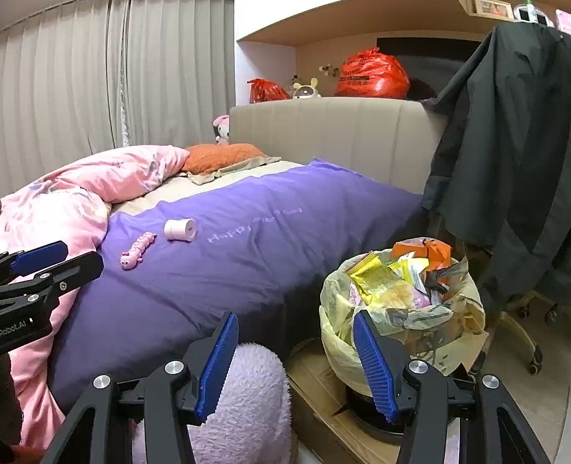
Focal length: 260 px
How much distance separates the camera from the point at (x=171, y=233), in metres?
Close to 0.582 metres.

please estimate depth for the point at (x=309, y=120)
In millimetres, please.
Somewhere near 1160 millimetres.

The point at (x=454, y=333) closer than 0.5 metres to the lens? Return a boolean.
true

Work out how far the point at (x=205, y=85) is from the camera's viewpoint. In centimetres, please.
It's roughly 214.7 centimetres from the lens.

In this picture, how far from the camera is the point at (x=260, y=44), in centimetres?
162.4 centimetres, roughly.

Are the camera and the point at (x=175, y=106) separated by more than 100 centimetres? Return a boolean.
true

